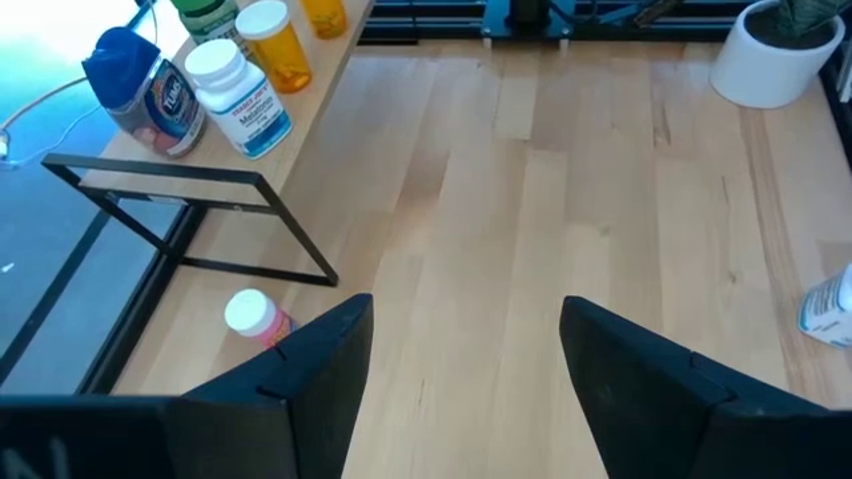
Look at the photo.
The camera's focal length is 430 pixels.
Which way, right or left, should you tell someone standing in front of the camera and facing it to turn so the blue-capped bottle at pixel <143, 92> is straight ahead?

Right

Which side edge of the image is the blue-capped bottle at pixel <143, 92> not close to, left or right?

Right

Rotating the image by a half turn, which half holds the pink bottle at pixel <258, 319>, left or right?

Right

